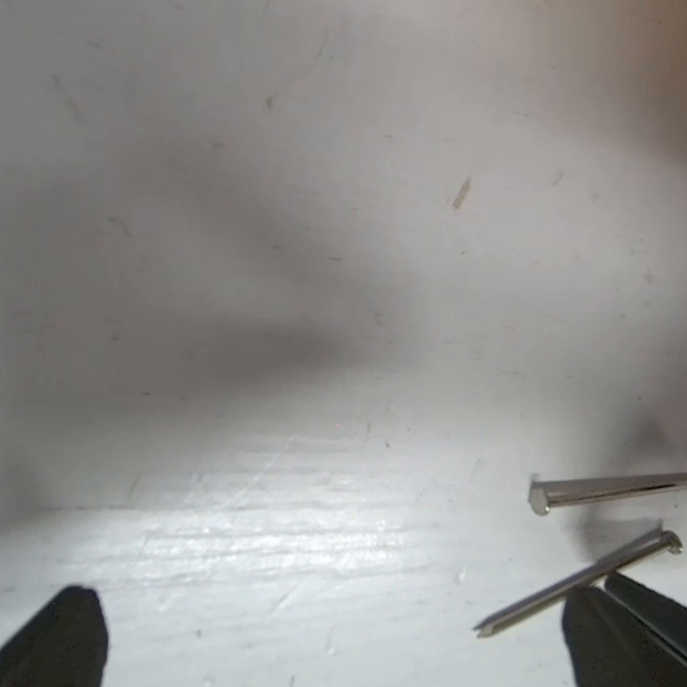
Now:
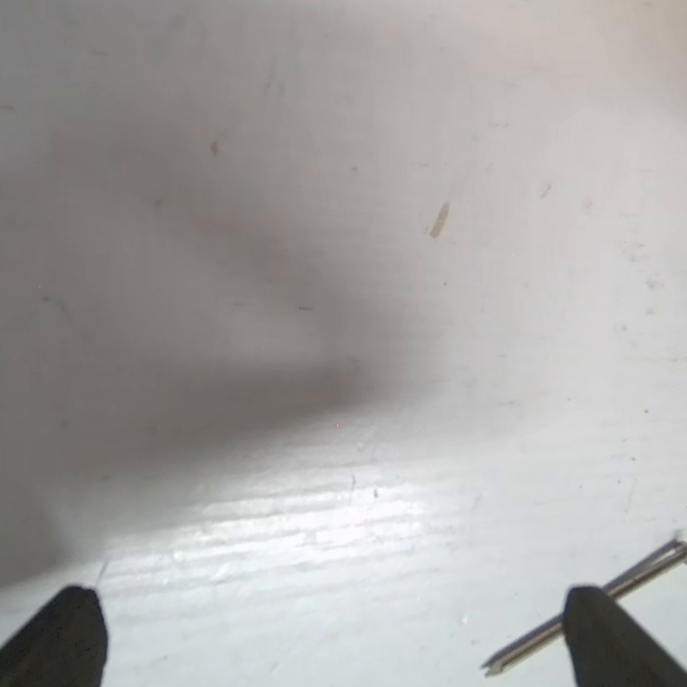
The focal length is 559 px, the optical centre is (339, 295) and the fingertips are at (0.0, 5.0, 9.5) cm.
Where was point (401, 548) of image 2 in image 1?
[405, 500]
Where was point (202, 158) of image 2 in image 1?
[257, 111]
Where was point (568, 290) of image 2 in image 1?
[573, 273]
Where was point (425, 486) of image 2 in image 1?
[431, 442]
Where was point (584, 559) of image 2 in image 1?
[575, 535]
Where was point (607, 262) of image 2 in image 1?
[609, 252]
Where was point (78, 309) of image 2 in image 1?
[137, 235]
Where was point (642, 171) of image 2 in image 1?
[645, 172]
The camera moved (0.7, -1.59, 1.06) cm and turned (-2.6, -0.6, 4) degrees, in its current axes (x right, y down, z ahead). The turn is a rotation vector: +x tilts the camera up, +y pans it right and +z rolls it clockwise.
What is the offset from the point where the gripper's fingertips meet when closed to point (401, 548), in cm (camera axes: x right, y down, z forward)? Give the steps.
Match in image 1: (405, 500)
Lens distortion: small
Corrected for the turn = (405, 500) rotated by (2.6, 0.6, -4) degrees = (423, 467)
Disparity in y = 467 − 548 = -81 px
Pixels from centre = 467 − 295 = 172 px
Depth = (focal length × move down − pixels from centre × move ahead) ÷ disparity = (559 × (-1.59) − 172 × 1.06) ÷ (-81) = (-888.81 − 182.32) ÷ (-81) = -1071.13 ÷ (-81) = 13.2 cm
Right of the camera ≈ 1.5 cm
Down from the camera ≈ 5.6 cm
From the fingertips = (right, down, depth) − fingertips = (1.5, 5.6, 13.2) − (0.0, 5.0, 9.5) = (1.5, 0.6, 3.7) cm
Would the fingertips close on that exact spot? no
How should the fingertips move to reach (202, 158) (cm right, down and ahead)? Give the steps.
Match in image 1: (257, 111)
Lens distortion: small
Corrected for the turn = (257, 111) rotated by (2.6, 0.6, -4) degrees = (248, 89)
Disparity in y = 89 − 158 = -69 px
Pixels from centre = 89 − 295 = -206 px
Depth = (focal length × move down − pixels from centre × move ahead) ÷ disparity = (559 × (-1.59) − (-206) × 1.06) ÷ (-69) = (-888.81 − (-218.36)) ÷ (-69) = -670.45 ÷ (-69) = 9.7 cm
Right of the camera ≈ -2.4 cm
Down from the camera ≈ -2.2 cm
From the fingertips = (right, down, depth) − fingertips = (-2.4, -2.2, 9.7) − (0.0, 5.0, 9.5) = (-2.4, -7.2, 0.2) cm
Would the fingertips close on that exact spot? no
